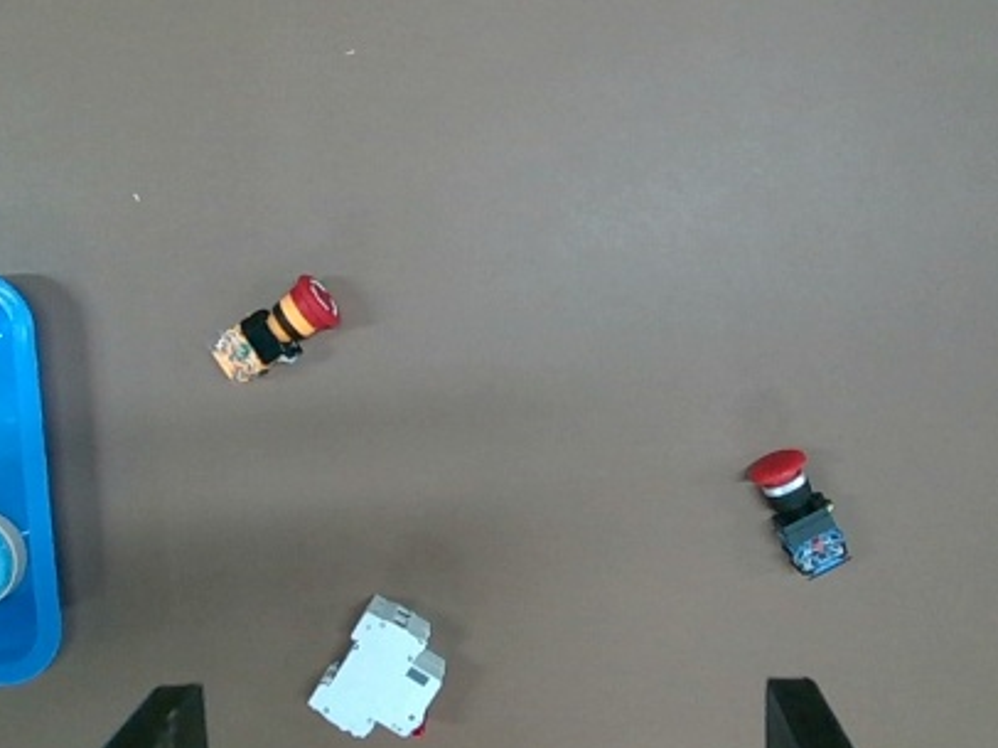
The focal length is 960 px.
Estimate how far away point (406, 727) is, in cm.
60.8
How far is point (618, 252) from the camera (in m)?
0.621
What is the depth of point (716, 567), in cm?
63.8
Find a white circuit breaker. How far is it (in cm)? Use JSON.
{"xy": [387, 680], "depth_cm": 60.5}
